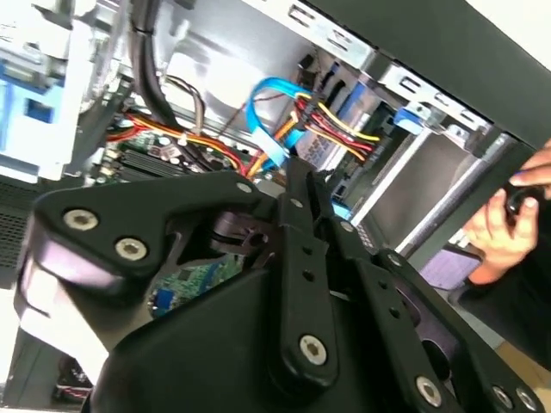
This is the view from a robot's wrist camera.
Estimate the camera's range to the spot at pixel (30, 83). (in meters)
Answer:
approximately 0.154 m
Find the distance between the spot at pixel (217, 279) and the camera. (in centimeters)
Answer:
approximately 41.6 cm
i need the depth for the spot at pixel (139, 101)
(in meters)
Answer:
approximately 0.287 m
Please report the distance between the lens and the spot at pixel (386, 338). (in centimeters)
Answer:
approximately 7.4 cm
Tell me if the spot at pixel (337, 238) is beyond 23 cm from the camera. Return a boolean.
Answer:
false
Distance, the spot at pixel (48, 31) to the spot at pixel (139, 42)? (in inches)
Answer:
approximately 1.8 in
